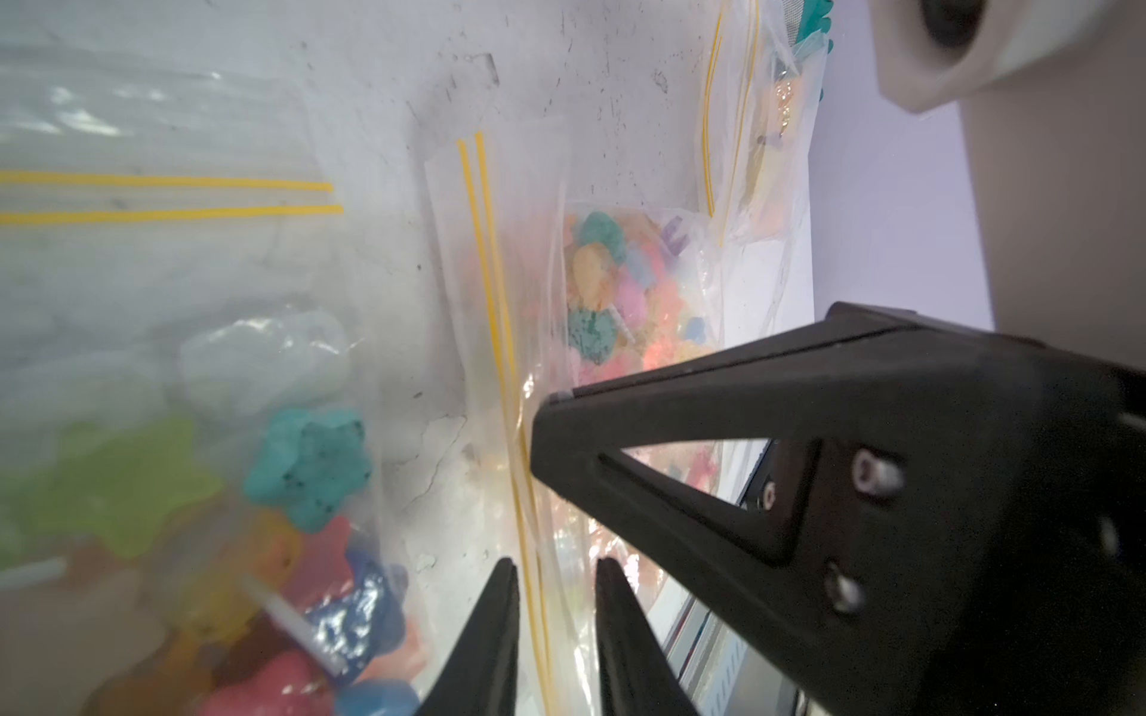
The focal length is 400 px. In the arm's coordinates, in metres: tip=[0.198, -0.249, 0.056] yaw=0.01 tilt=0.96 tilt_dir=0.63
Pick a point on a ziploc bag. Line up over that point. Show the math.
Ziploc bag: pixel (205, 577)
Going straight down, the gripper lands at: (459, 532)
Error right in the image ≈ -0.061 m
Error up in the image ≈ 0.014 m, after correcting for the viewing angle (in raw pixels, the point is below the landing spot)
Image right, in the arm's axes = (cos(yaw), sin(yaw)) = (cos(0.01), sin(0.01)) = (1.000, 0.010)
Image up, in the arm's axes = (-sin(yaw), cos(yaw)) = (-0.010, 1.000)
Move = error right × image right + error up × image up = -0.061 × (1.000, 0.010) + 0.014 × (-0.010, 1.000) = (-0.061, 0.013) m
Goal = tip + move = (0.198, -0.249) + (-0.061, 0.013) = (0.137, -0.236) m
Distance to move = √((-0.061)² + 0.013²) = 0.062 m
Lined up before the move (within 0.02 m)? 0.062 ≥ 0.02, so no
